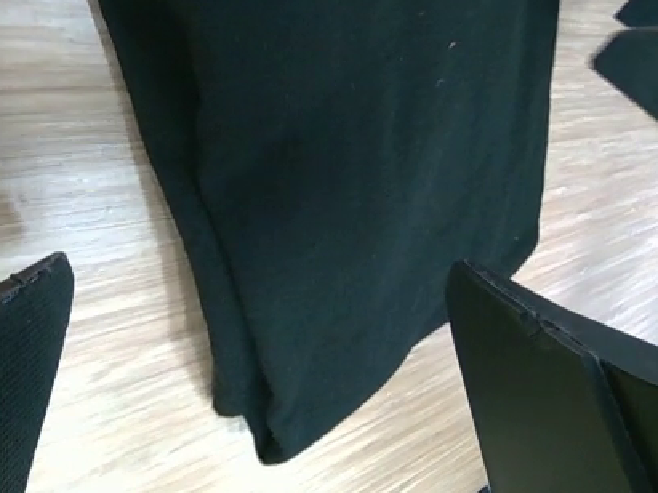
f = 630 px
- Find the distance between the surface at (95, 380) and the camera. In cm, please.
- The depth of the surface at (95, 380) is 18.8 cm.
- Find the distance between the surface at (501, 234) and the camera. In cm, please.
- The depth of the surface at (501, 234) is 28.1 cm.
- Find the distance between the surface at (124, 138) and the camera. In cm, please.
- The depth of the surface at (124, 138) is 16.0 cm.
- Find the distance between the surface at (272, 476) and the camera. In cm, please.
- The depth of the surface at (272, 476) is 27.9 cm.
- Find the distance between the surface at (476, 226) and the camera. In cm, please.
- The depth of the surface at (476, 226) is 25.8 cm.
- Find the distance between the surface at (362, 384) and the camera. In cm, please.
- The depth of the surface at (362, 384) is 25.0 cm.
